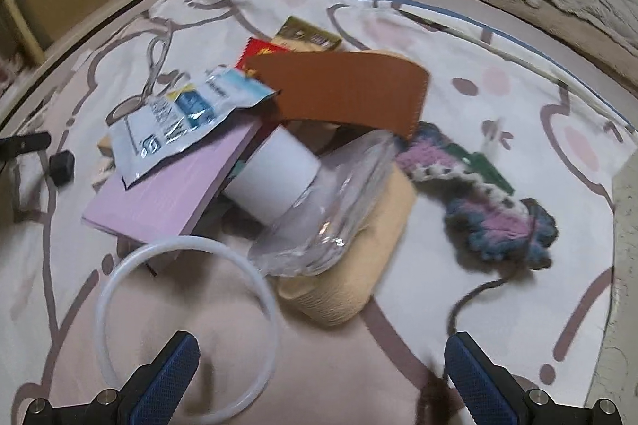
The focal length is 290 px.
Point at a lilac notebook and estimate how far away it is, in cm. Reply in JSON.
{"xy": [170, 190], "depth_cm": 11.7}
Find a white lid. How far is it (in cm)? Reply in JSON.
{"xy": [276, 176], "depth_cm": 12.6}
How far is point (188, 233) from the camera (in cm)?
11.3
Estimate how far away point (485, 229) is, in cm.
12.6
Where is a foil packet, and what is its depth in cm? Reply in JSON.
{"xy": [184, 115], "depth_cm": 12.8}
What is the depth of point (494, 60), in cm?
21.3
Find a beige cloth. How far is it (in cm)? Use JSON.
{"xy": [349, 285], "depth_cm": 11.9}
